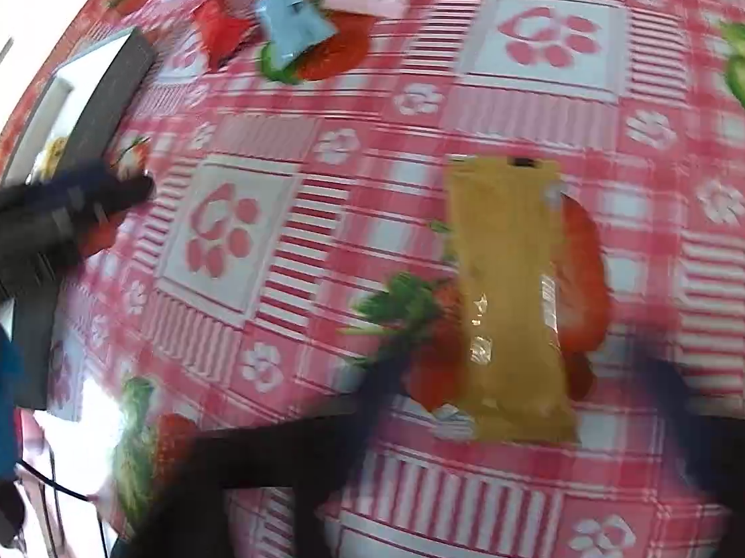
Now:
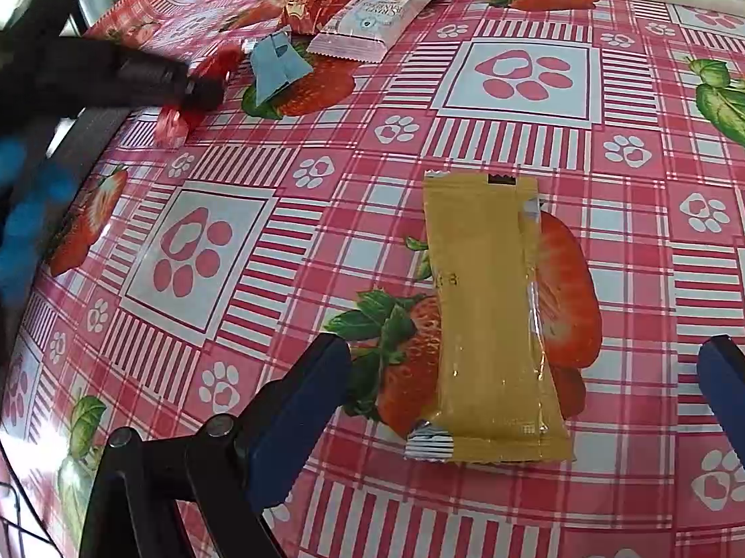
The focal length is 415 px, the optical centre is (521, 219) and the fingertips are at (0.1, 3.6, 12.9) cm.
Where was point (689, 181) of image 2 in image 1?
[709, 165]
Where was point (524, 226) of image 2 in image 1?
[546, 213]
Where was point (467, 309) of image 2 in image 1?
[488, 302]
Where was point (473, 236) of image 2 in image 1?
[497, 224]
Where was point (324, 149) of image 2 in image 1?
[346, 119]
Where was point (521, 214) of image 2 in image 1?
[543, 201]
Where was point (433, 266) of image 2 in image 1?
[457, 254]
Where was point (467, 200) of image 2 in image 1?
[492, 186]
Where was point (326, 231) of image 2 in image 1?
[352, 211]
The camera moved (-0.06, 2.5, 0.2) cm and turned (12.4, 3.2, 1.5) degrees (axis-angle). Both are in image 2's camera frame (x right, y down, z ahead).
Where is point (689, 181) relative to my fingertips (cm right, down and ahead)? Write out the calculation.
Match in image 1: (709, 165)
Lens distortion: large, but it mostly cancels out here
Corrected for the turn = (709, 165) rotated by (-12.4, -3.2, -1.5) degrees = (680, 251)
Parallax in y = 251 - 181 = 70 px
Pixels from centre = 251 - 219 = 32 px
Depth = (focal length * move down - pixels from centre * move ahead) / parallax = (415 * 2.5 - 32 * 0.2) / 70 = (1037.5 - 6.4) / 70 = 1031.1 / 70 = 14.7 cm
Right of the camera ≈ 6.3 cm
Down from the camera ≈ -1.4 cm
From the fingertips = (right, down, depth) - fingertips = (6.3, -1.4, 14.7) - (0.1, 3.6, 12.9) = (6.2, -5.0, 1.8) cm
Is that point where the fingertips would close? no
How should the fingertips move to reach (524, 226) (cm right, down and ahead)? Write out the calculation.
Match in image 1: (546, 213)
Lens distortion: small
Corrected for the turn = (546, 213) rotated by (-12.4, -3.2, -1.5) degrees = (524, 304)
Parallax in y = 304 - 226 = 78 px
Pixels from centre = 304 - 219 = 85 px
Depth = (focal length * move down - pixels from centre * move ahead) / parallax = (415 * 2.5 - 85 * 0.2) / 78 = (1037.5 - 17) / 78 = 1020.5 / 78 = 13.1 cm
Right of the camera = (x - centre x) * depth / focal length = (524 - 521) * 13.1 / 415 = 0.1 cm
Down from the camera = (y - centre y) * depth / focal length = (226 - 219) * 13.1 / 415 = 0.2 cm
From the fingertips = (right, down, depth) - fingertips = (0.1, 0.2, 13.1) - (0.1, 3.6, 12.9) = (0.0, -3.4, 0.2) cm
Is that point where the fingertips would close? no
